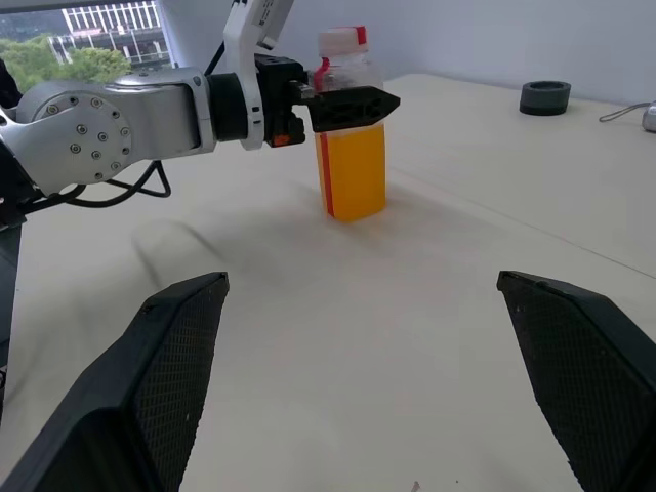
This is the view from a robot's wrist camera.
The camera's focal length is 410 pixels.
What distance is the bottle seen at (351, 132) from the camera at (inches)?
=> 13.5 in
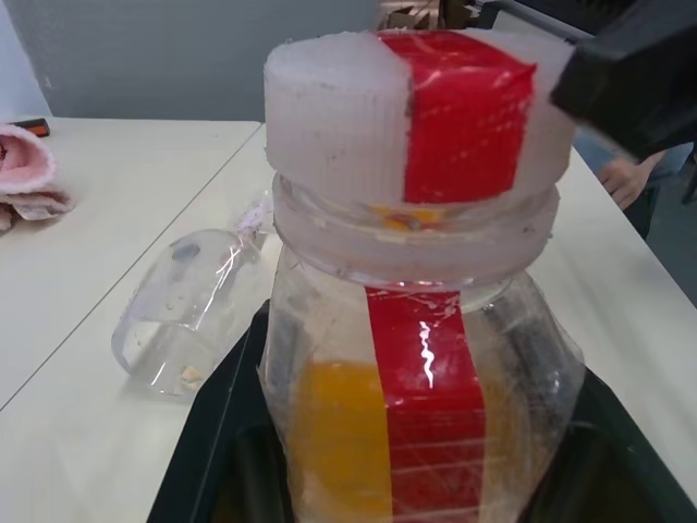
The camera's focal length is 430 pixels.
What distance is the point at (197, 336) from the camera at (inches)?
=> 10.0 in
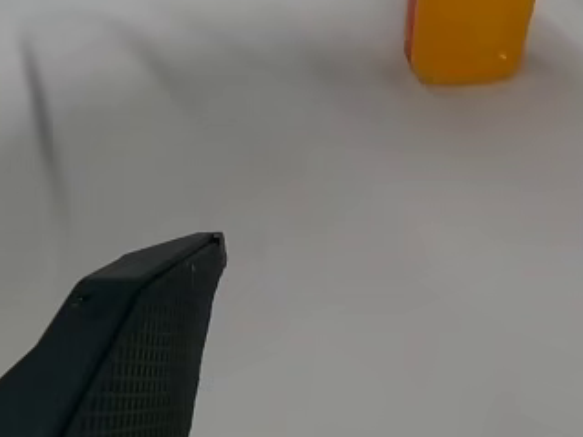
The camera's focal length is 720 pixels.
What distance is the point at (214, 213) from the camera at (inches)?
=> 11.0 in
